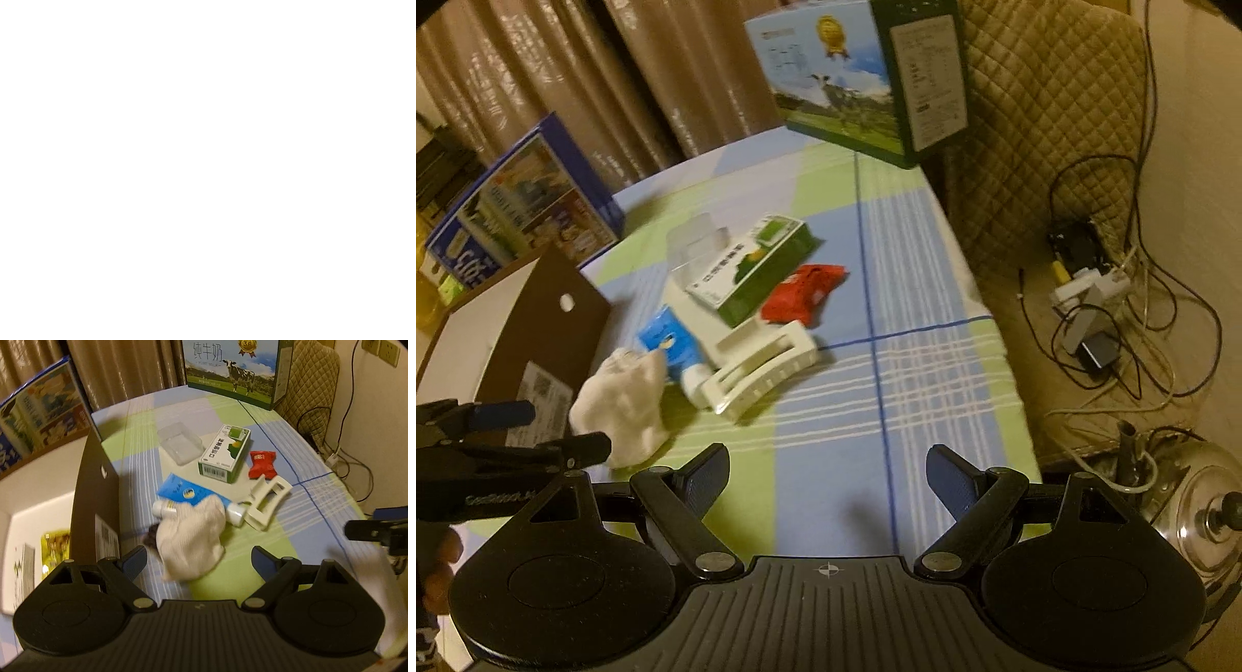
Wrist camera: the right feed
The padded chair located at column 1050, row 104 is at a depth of 436 mm.
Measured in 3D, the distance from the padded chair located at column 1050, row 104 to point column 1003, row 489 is 638 mm.
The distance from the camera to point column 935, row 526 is 202 mm.
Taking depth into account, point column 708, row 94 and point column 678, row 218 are 1118 mm apart.
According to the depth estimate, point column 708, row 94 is 1189 mm from the camera.
